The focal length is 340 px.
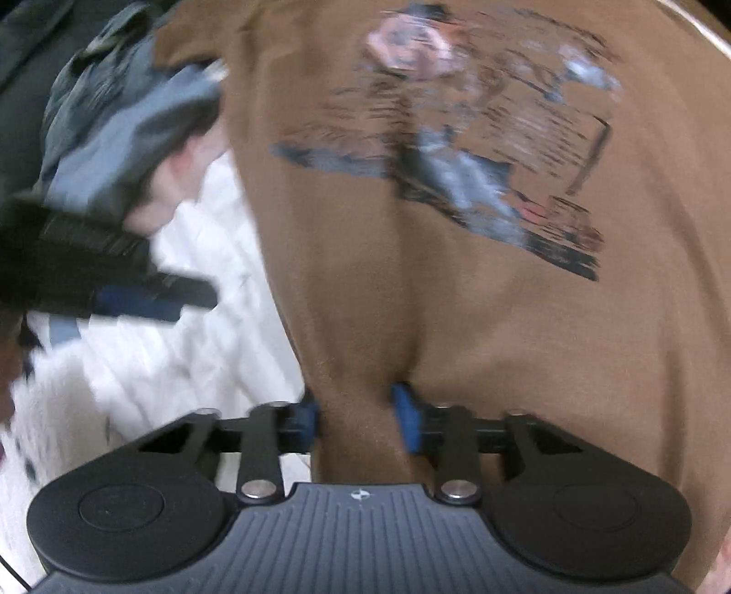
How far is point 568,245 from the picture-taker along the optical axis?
139 mm

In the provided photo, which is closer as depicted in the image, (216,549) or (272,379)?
(216,549)

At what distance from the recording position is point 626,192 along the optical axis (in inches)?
5.66

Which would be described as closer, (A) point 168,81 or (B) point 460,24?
(B) point 460,24

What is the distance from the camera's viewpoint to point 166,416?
8.60 inches

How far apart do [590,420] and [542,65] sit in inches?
9.22

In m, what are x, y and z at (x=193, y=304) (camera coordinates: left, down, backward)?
(0.078, -0.003, -0.142)

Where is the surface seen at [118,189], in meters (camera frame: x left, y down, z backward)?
(0.222, -0.109, -0.234)

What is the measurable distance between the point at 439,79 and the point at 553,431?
0.740 ft

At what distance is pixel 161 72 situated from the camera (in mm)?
275

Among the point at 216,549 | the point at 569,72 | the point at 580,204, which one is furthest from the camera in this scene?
the point at 569,72

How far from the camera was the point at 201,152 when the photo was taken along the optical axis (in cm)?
24.4

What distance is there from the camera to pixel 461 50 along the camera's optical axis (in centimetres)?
19.2

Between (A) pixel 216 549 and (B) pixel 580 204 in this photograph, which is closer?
(A) pixel 216 549

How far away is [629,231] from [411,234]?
0.116m

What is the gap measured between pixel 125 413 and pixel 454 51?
0.396 m

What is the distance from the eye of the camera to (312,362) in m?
0.142

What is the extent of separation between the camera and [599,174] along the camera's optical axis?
0.506 ft

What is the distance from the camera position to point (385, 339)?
5.65 inches

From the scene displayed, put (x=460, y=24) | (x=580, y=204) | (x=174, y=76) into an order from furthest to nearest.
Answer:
(x=174, y=76), (x=460, y=24), (x=580, y=204)

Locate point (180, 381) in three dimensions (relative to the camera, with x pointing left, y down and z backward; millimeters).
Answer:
(133, 52, -218)

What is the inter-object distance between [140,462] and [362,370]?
3.80 inches

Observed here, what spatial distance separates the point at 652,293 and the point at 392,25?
0.273 metres
